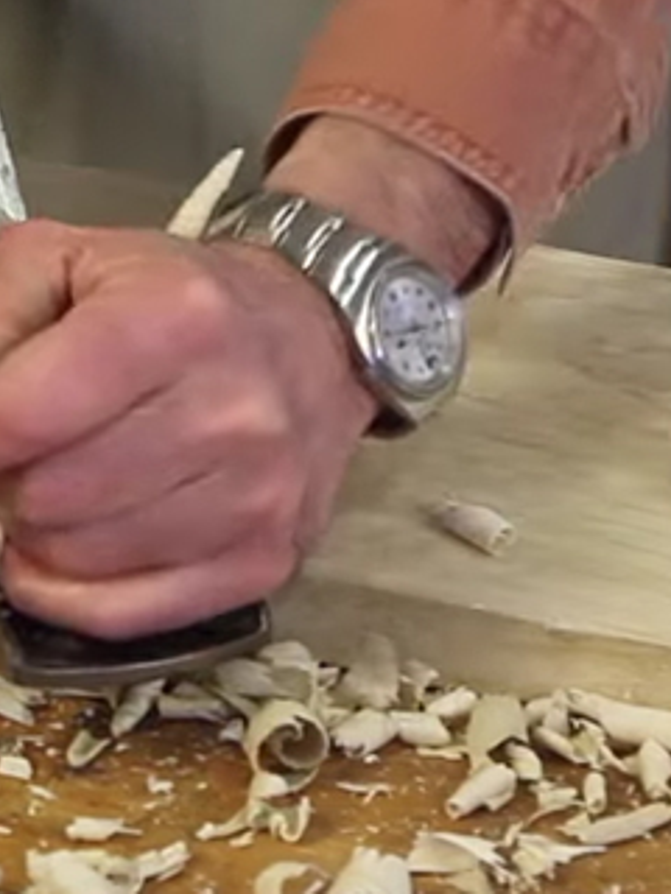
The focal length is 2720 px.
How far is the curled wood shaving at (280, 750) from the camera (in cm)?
81.4
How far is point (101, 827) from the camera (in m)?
0.782
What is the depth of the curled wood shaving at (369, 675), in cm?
85.7
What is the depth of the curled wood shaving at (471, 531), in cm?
89.8
